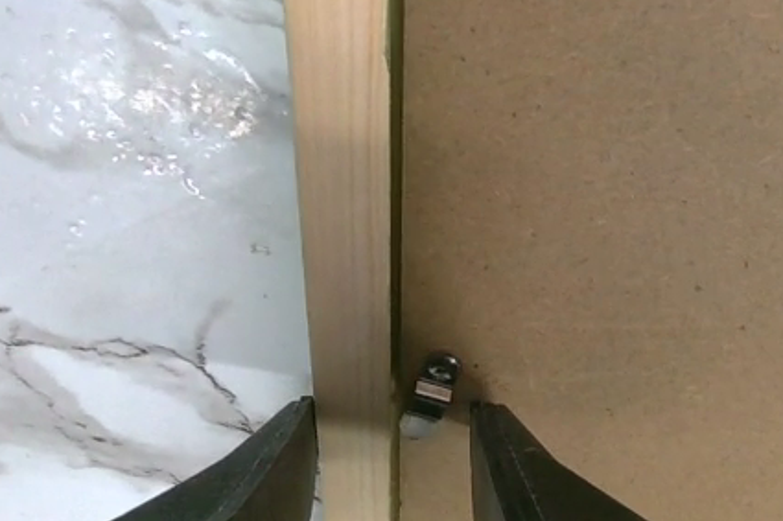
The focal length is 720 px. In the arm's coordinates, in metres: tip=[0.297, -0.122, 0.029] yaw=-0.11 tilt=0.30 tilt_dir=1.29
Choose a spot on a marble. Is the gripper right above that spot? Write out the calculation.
Marble: pixel (70, 317)
Where the gripper would land: (399, 398)
Error right in the image ≈ -0.069 m
Error up in the image ≈ 0.017 m
Image right, in the arm's axes = (cos(yaw), sin(yaw)) = (cos(-0.11), sin(-0.11)) = (0.994, -0.110)
Image up, in the arm's axes = (-sin(yaw), cos(yaw)) = (0.110, 0.994)
Move = error right × image right + error up × image up = -0.069 × (0.994, -0.110) + 0.017 × (0.110, 0.994) = (-0.067, 0.024) m
Goal = tip + move = (0.297, -0.122) + (-0.067, 0.024) = (0.230, -0.098) m
Length of the move = √((-0.067)² + 0.024²) = 0.071 m
Lined up (within 0.02 m)? 0.071 ≥ 0.02, so no
